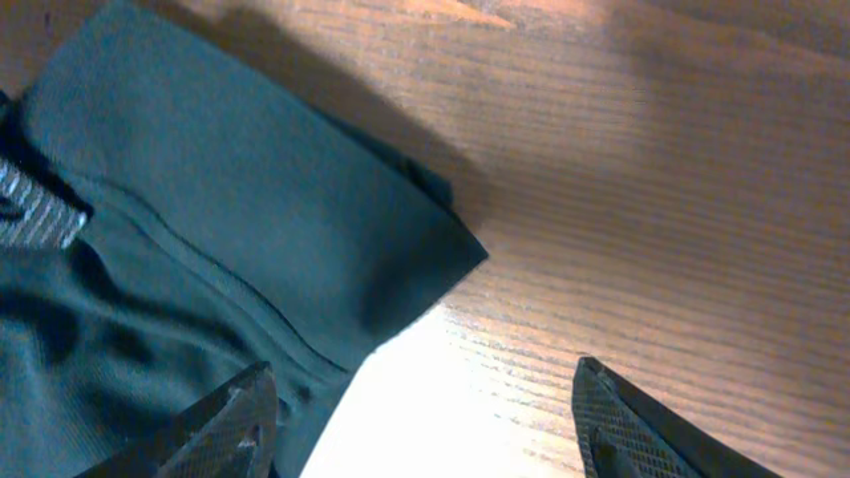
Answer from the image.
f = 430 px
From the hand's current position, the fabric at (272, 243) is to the left.
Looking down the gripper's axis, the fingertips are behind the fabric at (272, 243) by 7.8 cm.
